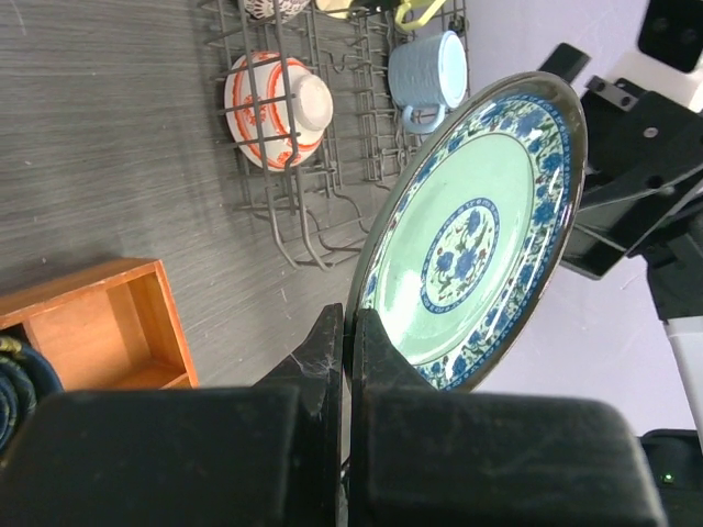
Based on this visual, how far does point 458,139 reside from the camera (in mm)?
153

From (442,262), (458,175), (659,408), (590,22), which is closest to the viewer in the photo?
(458,175)

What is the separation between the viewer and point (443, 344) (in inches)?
8.45

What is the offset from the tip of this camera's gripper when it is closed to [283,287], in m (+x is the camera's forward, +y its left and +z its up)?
(0.324, 0.072, -0.007)

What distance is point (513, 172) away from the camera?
0.625ft

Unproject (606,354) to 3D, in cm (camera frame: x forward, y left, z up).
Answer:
(73.8, -44.2, -15.4)

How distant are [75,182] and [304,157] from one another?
20.4 centimetres

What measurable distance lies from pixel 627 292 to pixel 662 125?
1.740 feet

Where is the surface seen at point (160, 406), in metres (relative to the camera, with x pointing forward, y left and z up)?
(0.033, 0.015, -0.011)

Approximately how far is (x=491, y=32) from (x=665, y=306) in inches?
20.43

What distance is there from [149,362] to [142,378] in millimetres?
19

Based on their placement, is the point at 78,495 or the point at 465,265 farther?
the point at 465,265

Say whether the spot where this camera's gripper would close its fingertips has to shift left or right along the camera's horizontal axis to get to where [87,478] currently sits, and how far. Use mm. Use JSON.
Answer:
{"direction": "left", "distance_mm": 17}

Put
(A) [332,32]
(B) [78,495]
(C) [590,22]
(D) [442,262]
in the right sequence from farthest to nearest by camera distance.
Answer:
(C) [590,22]
(A) [332,32]
(D) [442,262]
(B) [78,495]

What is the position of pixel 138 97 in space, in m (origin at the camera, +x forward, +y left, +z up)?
(0.330, 0.165, 0.131)

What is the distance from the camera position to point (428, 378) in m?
0.204

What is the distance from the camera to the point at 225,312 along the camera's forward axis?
40.8 cm

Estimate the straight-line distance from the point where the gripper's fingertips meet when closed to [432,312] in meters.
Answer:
0.064

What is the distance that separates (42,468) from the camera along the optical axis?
3.0 cm

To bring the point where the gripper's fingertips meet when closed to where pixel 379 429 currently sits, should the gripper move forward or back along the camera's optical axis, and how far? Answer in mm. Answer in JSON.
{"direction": "back", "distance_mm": 107}

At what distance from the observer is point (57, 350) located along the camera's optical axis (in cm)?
28.6

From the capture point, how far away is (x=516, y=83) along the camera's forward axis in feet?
0.491

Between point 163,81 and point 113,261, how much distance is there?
15.2 centimetres

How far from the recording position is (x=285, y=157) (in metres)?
0.409

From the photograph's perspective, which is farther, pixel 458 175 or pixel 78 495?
pixel 458 175

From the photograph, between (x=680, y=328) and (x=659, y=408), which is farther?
(x=659, y=408)

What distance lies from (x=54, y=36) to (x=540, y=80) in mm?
306
